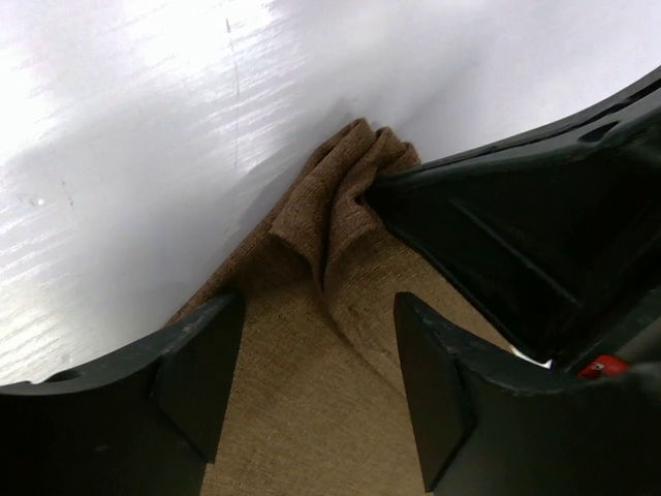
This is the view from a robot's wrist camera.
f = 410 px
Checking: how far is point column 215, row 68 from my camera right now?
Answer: around 12.5 cm
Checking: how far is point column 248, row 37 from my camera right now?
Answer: around 12.7 cm
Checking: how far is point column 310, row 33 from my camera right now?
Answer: around 13.5 cm
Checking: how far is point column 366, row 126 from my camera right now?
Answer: around 14.9 cm
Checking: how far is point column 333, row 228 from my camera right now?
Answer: around 13.9 cm
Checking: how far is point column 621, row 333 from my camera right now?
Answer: around 9.3 cm
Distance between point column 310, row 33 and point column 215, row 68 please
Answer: around 3.5 cm
